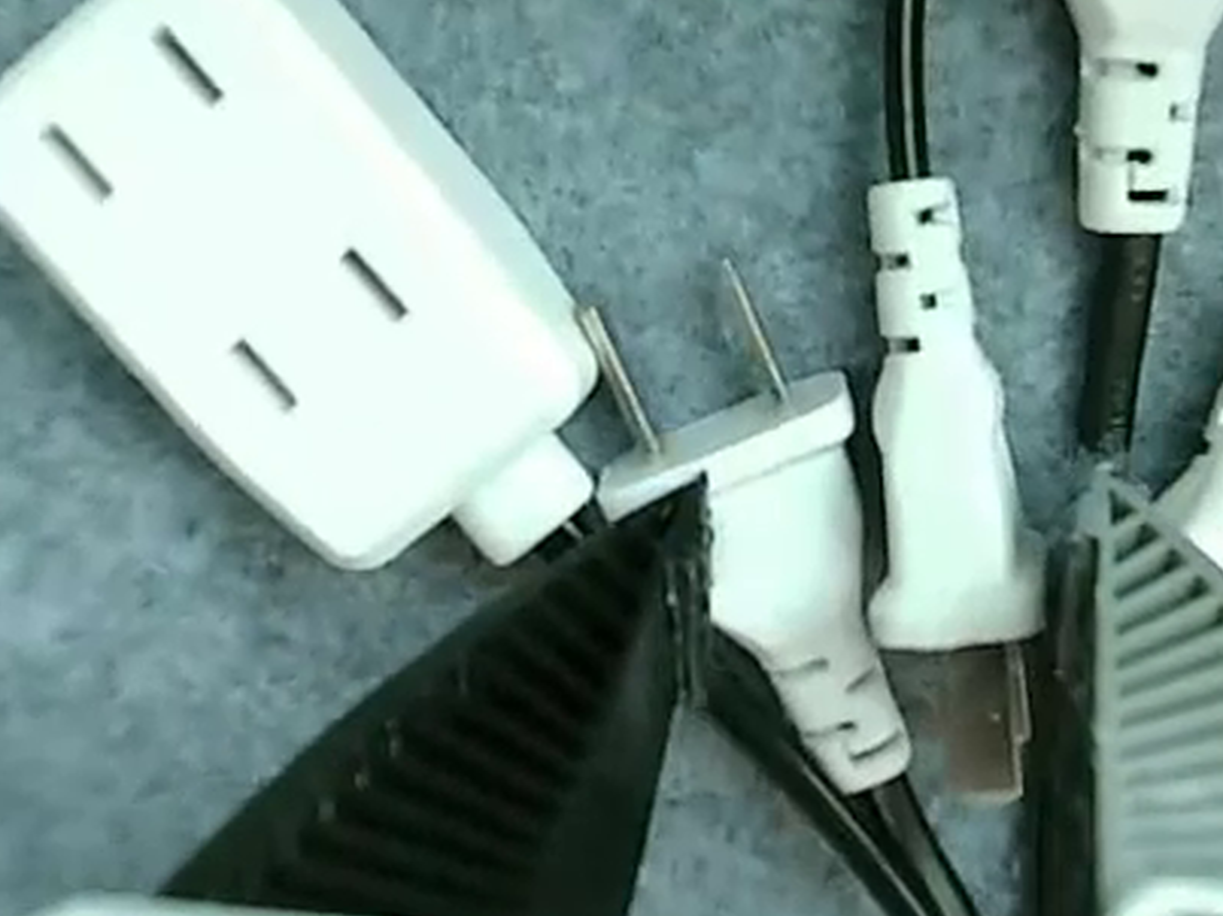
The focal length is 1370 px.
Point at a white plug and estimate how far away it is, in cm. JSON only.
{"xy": [204, 156], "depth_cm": 9.9}
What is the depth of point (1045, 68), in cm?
11.4
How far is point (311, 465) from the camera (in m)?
0.104
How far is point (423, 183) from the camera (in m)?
0.100
